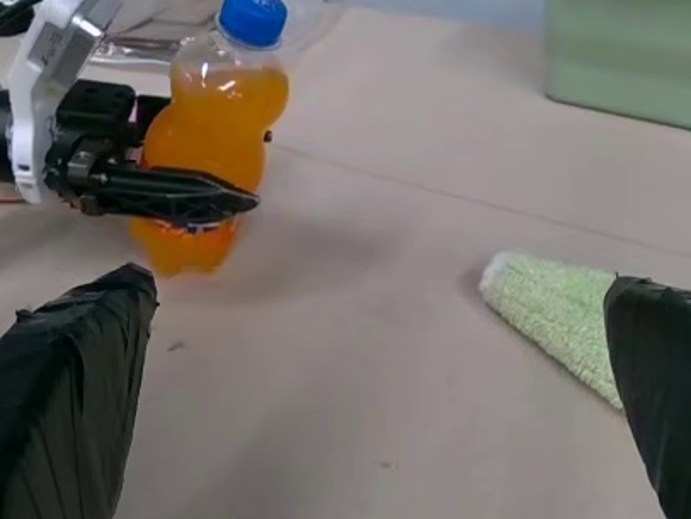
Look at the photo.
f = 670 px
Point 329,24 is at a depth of 71.7cm.
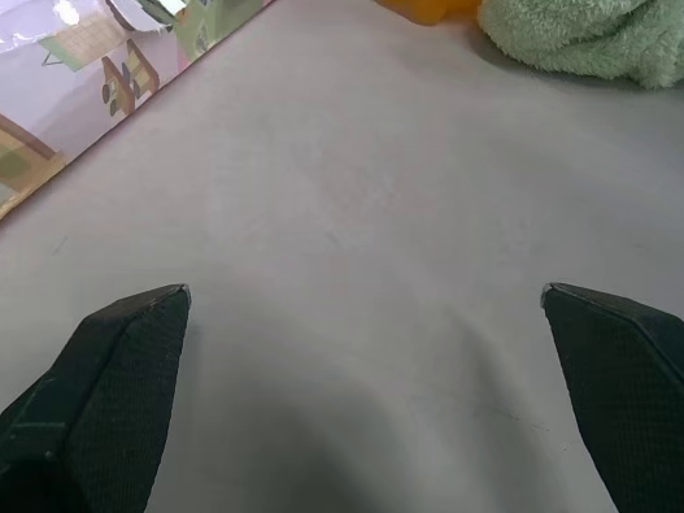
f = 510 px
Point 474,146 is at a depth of 17.6cm.
